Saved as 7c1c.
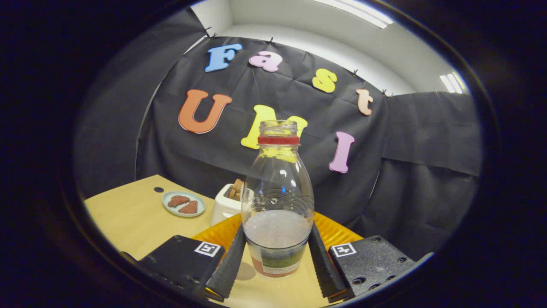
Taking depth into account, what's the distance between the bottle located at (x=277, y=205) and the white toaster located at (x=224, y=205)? About 0.380 meters
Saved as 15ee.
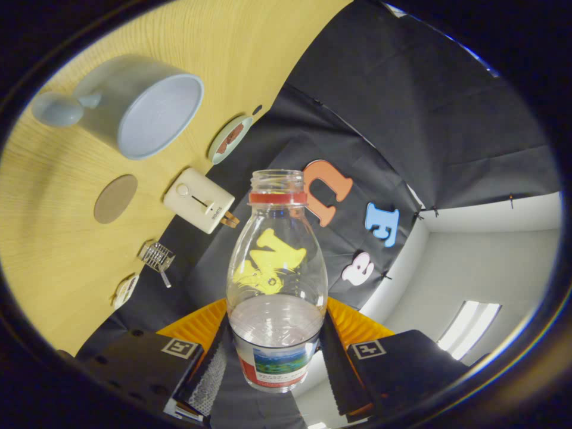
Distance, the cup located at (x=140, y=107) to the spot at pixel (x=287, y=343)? About 0.175 meters
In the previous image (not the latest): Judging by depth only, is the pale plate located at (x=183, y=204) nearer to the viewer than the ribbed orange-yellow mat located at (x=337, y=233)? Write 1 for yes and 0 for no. 0
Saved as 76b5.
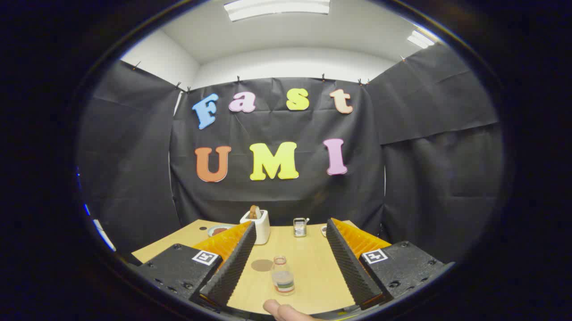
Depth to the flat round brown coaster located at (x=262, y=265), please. About 0.447 meters
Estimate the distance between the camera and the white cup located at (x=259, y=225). About 0.635 meters
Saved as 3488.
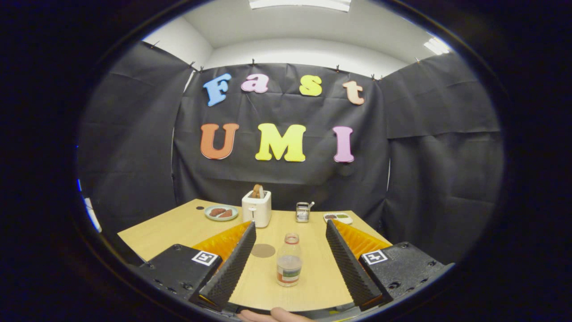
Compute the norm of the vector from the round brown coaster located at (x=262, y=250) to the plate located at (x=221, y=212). About 0.400 meters
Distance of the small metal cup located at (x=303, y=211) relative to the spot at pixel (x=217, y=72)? About 1.571 meters
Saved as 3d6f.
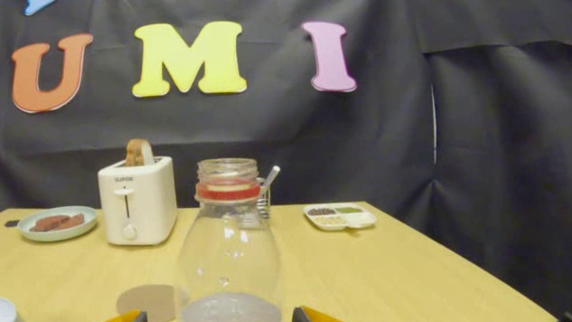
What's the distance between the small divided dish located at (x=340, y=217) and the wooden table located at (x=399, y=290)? About 0.317 meters
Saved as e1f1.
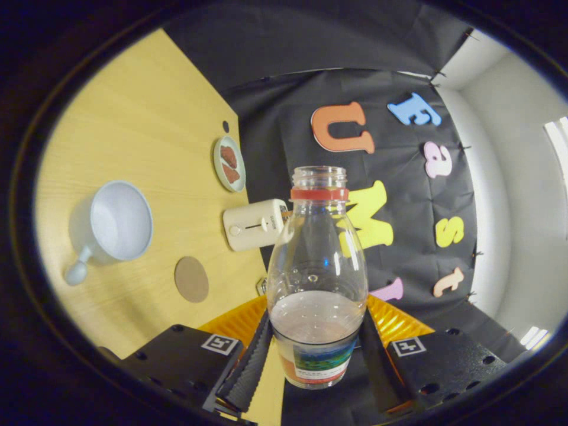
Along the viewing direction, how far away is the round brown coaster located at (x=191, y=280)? About 0.326 meters
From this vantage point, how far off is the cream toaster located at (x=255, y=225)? About 0.488 meters
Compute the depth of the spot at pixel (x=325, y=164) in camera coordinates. About 0.835 meters
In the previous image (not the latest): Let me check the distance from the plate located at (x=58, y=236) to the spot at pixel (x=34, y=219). About 0.165 meters
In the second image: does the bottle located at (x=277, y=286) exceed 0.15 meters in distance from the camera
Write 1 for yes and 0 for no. 0
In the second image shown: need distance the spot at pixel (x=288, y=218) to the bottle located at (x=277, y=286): About 0.039 meters
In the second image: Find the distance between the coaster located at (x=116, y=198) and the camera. About 0.234 meters
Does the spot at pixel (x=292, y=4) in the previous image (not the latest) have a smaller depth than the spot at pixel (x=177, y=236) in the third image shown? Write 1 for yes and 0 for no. 0
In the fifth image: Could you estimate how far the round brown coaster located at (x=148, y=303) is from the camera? About 0.287 meters
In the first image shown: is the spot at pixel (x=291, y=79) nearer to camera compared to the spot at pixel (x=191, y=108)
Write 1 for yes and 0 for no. 0
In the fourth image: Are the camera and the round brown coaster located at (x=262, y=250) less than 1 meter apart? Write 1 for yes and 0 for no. 1
